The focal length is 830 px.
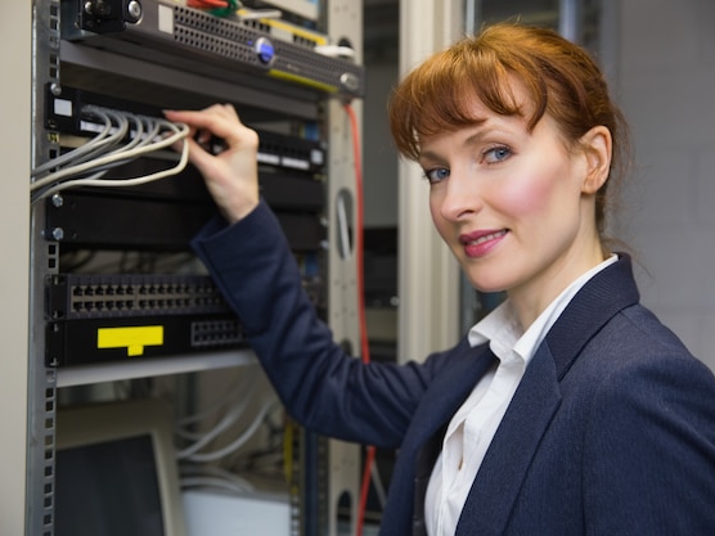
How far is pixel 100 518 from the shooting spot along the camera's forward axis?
4.29 ft

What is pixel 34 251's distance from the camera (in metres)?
1.01

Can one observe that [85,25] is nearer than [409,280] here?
Yes

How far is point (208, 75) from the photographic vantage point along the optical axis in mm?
1281

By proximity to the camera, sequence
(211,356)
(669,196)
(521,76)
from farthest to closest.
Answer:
(669,196) > (211,356) > (521,76)

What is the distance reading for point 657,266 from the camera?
7.39 ft

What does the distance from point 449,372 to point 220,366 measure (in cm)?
37

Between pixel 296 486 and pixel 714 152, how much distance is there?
1.42 m

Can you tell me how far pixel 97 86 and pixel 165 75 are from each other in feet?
0.49

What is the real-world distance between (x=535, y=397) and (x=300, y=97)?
738mm

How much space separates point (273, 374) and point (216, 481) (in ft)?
1.12

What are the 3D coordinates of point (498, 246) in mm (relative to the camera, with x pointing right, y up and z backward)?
(180, 28, -1055)

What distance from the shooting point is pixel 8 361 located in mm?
962

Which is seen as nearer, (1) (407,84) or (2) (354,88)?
(1) (407,84)

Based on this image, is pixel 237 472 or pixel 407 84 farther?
pixel 237 472

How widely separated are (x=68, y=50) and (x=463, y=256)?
0.58 meters

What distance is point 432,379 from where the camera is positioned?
143 cm

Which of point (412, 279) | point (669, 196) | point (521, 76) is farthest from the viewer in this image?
point (669, 196)

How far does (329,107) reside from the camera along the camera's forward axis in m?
1.55

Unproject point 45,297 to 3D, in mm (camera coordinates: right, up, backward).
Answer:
(-388, -37, -1032)

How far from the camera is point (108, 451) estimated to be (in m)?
1.34

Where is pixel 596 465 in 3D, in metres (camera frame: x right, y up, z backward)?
(0.25, -0.21, -0.88)

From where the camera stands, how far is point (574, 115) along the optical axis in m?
1.04
